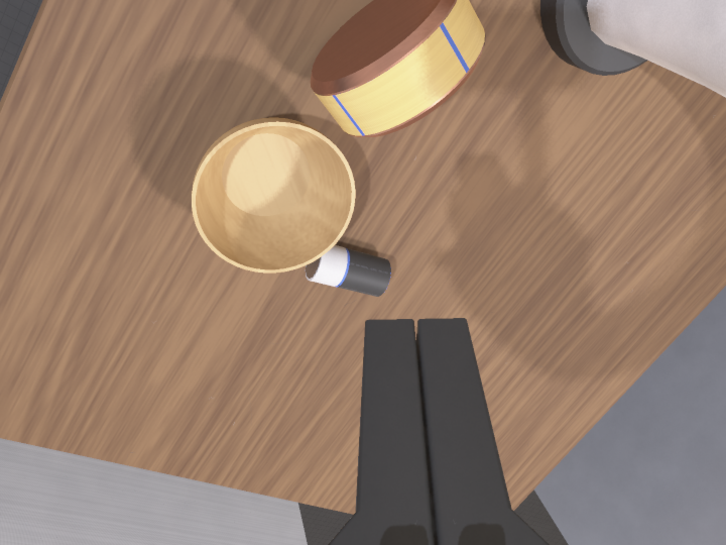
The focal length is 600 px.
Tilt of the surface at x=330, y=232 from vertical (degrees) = 9°
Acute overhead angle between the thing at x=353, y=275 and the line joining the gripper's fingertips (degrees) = 25°
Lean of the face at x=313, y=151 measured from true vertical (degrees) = 36°
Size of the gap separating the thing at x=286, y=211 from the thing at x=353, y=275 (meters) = 0.013 m
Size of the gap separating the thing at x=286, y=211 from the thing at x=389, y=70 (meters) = 0.009 m
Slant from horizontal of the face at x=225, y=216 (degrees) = 56°
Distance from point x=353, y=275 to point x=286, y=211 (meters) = 0.057 m
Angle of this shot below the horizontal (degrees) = 55°
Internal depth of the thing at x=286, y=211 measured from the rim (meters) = 0.038 m
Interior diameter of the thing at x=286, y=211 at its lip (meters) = 0.084 m
